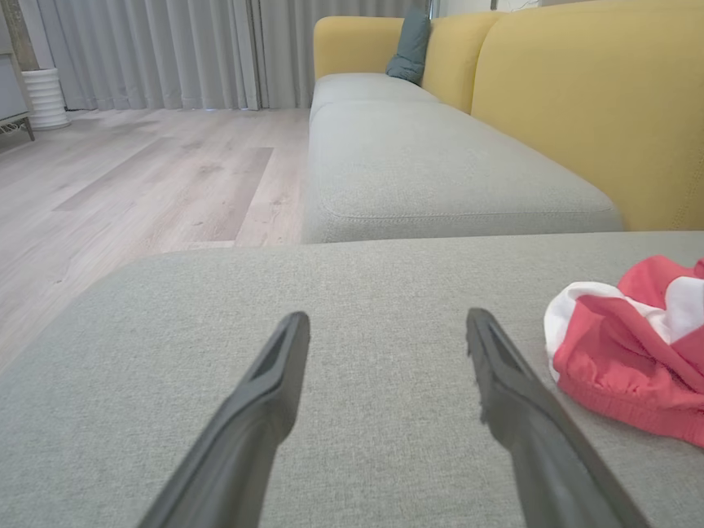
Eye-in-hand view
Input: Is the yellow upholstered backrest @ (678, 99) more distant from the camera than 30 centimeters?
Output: yes
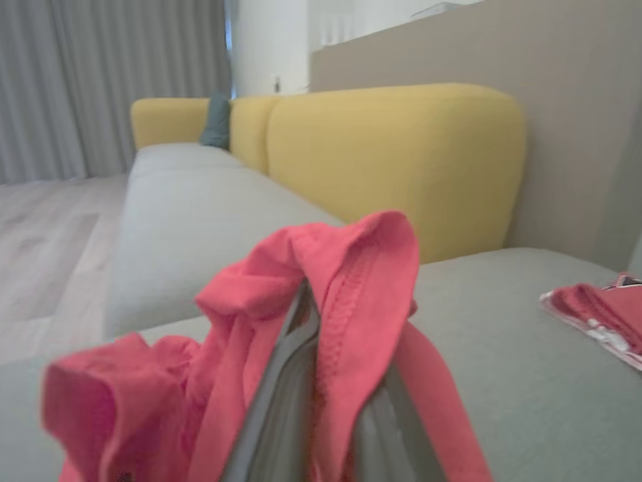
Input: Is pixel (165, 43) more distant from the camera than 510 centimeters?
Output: no
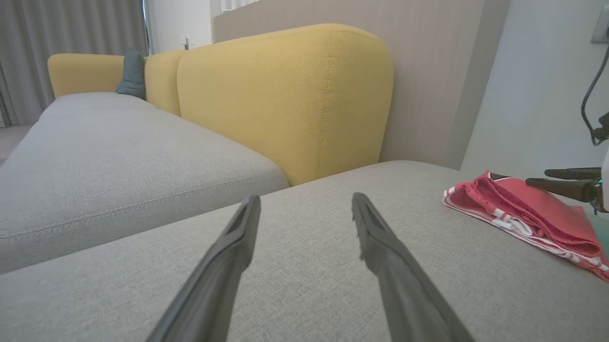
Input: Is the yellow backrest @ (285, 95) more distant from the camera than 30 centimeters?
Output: yes
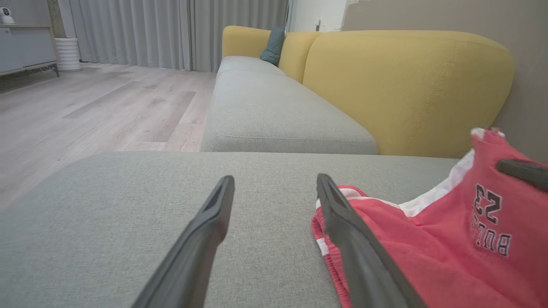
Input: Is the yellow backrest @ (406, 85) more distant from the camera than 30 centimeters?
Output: yes
